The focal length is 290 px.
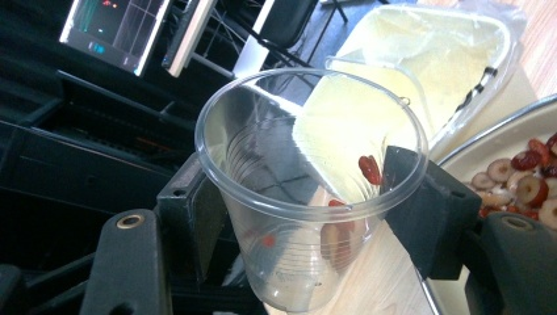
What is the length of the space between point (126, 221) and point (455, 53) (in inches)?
9.57

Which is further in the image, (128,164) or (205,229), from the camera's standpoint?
(128,164)

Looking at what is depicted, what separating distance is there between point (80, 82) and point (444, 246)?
1.54 meters

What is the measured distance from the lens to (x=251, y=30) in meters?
1.27

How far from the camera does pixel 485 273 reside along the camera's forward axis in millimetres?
66

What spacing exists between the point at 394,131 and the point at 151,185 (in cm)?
128.2

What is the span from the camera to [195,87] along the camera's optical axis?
1.94 metres

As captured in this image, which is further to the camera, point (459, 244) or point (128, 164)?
point (128, 164)

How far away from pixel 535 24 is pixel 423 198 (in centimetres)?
33.7

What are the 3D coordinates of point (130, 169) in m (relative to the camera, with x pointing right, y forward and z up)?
(-0.619, 1.190, -0.051)

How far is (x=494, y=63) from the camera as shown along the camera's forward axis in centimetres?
17.4

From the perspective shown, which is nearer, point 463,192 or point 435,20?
point 463,192

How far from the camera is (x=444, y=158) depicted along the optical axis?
18.8cm

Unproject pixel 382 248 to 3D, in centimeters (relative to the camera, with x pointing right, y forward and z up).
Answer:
(12.6, 34.2, -11.0)

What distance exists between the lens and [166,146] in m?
1.99

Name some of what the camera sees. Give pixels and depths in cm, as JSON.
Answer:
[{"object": "monitor", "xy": [114, 30], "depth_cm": 146.5}]

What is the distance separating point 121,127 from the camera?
185.0 cm

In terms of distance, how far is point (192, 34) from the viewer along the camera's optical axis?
1360 mm
